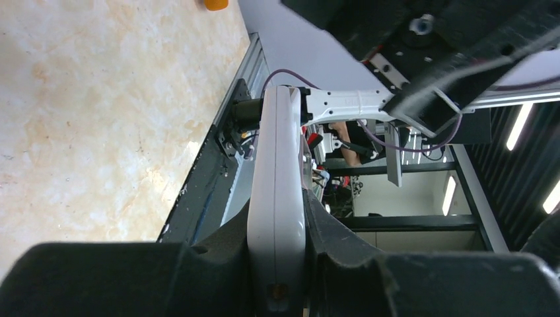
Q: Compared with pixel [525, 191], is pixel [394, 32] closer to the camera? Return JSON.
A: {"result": true}
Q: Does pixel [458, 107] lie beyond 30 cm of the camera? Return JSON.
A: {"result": false}
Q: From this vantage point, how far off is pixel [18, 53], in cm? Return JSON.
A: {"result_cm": 21.4}
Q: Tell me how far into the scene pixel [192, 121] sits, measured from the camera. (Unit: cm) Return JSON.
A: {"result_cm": 44.2}
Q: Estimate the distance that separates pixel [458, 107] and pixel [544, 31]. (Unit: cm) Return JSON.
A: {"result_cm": 5.6}
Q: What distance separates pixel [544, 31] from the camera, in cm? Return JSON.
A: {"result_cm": 15.7}
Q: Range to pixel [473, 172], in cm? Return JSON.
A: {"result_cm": 439.1}
